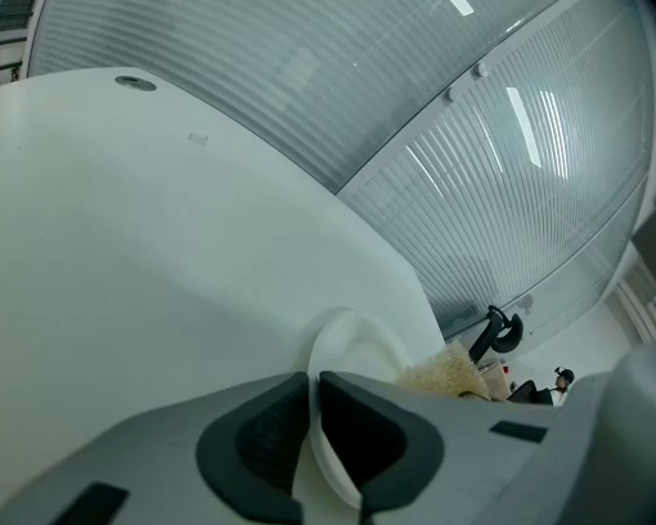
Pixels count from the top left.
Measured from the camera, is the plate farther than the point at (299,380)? yes
